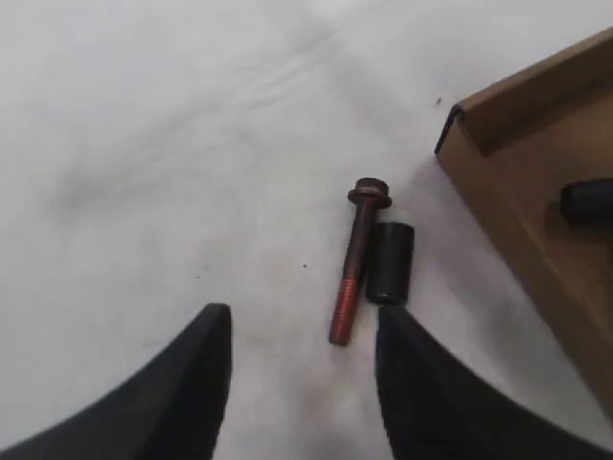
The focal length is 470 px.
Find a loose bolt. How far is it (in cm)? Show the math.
Pixel: (359, 259)
Edge pixels: (328, 335), (375, 179)
Apparent span = √((375 - 328)² + (335 - 179)²) = 163 px
Physical span ≈ 7.2 cm
Distance from the camera = focal length × physical span / apparent span = 470 × 7.2 / 163 = 20.8 cm
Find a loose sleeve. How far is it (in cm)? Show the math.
Pixel: (392, 261)
Edge pixels: (369, 261), (411, 266)
Apparent span = √((411 - 369)² + (266 - 261)²) = 42 px
Physical span ≈ 1.8 cm
Distance from the camera = focal length × physical span / apparent span = 470 × 1.8 / 42 = 20.1 cm
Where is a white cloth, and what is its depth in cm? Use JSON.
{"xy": [144, 144], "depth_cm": 24.7}
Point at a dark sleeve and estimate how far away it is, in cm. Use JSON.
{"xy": [585, 202], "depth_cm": 20.4}
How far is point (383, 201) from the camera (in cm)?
21.0
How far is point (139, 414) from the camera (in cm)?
7.0
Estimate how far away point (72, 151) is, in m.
0.249
